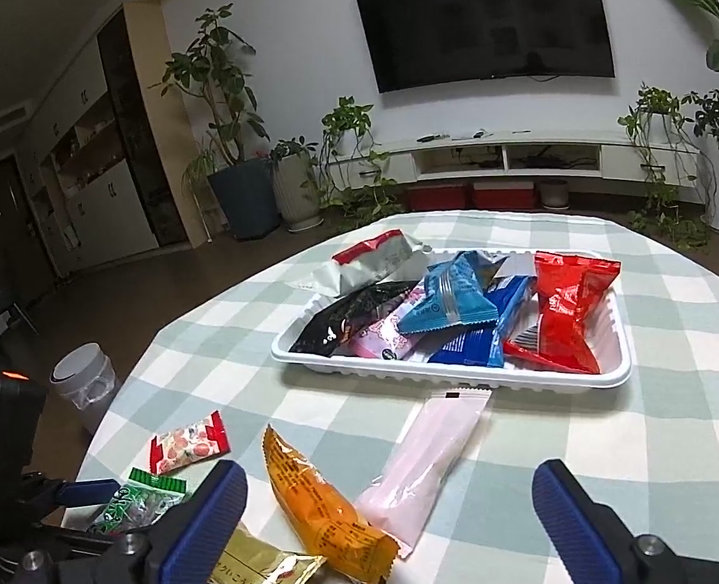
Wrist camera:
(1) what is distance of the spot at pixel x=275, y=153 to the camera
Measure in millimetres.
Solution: 2262
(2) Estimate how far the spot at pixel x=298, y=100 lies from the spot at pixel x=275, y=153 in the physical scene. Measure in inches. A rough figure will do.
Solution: 17
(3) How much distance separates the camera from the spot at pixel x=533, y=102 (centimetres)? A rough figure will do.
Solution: 180
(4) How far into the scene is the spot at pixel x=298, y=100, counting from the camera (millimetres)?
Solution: 2322
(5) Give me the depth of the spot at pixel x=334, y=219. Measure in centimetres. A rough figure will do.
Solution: 244
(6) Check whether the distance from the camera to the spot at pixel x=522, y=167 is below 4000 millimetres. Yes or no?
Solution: yes
